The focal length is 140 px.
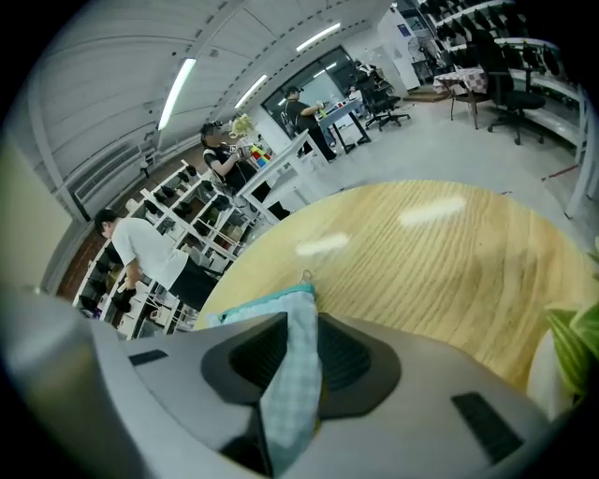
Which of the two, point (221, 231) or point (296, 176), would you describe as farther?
point (221, 231)

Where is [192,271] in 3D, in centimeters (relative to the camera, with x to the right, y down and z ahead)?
(-88.6, 22.4, 95.7)

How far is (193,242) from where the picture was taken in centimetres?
207.5

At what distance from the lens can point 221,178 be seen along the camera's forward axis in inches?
49.26

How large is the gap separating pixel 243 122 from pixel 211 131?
25.62 inches

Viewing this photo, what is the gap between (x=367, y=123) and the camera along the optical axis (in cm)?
243.7

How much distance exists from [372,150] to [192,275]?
2672 millimetres

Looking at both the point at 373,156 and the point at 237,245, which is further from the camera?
the point at 237,245

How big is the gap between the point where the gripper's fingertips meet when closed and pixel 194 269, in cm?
124.9

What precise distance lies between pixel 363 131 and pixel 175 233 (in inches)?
136.24

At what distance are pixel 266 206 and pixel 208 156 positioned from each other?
801 millimetres

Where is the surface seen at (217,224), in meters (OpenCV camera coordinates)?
(-1.584, -0.371, 2.389)

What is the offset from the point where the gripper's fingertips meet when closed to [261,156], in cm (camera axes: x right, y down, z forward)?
(-37.6, -86.7, 106.1)

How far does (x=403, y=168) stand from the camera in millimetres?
1164

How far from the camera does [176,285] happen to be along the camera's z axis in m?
0.84

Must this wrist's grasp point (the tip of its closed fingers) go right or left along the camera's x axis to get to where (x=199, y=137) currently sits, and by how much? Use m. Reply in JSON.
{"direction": "left", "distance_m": 2.631}

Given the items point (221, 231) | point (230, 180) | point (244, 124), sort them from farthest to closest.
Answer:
point (221, 231) → point (230, 180) → point (244, 124)

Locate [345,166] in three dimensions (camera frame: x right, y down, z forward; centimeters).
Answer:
(65.0, -116.3, 193.0)

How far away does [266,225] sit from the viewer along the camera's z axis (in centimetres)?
251.9

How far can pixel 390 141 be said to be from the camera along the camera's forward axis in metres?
1.60

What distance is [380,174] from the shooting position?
1.34m

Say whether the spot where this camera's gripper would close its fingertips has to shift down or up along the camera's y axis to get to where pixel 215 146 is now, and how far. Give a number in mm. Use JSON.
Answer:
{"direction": "up", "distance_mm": 1032}

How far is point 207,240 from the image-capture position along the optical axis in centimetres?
212.9

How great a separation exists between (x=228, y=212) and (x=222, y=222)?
0.27m

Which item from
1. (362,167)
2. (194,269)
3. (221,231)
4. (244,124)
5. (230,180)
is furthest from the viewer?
(221,231)

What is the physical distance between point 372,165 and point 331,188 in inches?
23.79

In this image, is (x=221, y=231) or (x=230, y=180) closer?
(x=230, y=180)
